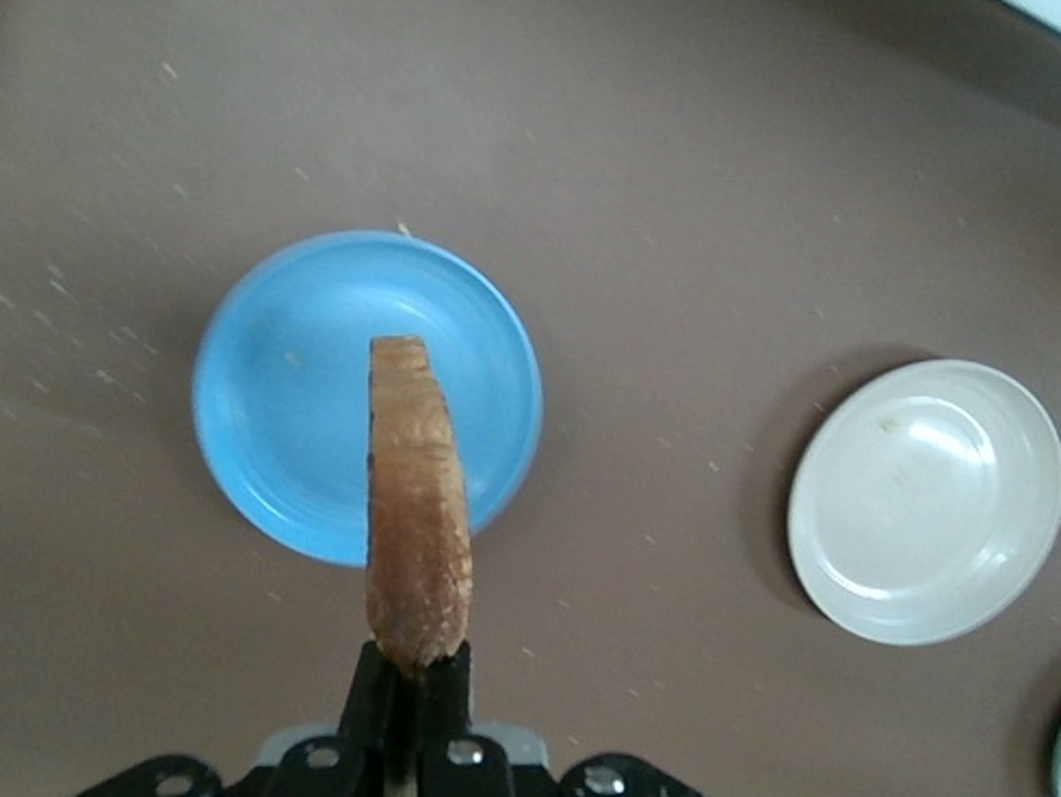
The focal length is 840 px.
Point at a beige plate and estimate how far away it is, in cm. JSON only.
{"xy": [929, 501], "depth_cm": 57.4}
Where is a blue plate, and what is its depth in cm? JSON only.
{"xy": [278, 416], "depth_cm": 50.1}
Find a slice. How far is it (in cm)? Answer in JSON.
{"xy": [414, 514], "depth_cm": 13.8}
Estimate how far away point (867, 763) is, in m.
0.620
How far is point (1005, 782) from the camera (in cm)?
64.3
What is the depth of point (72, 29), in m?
0.449
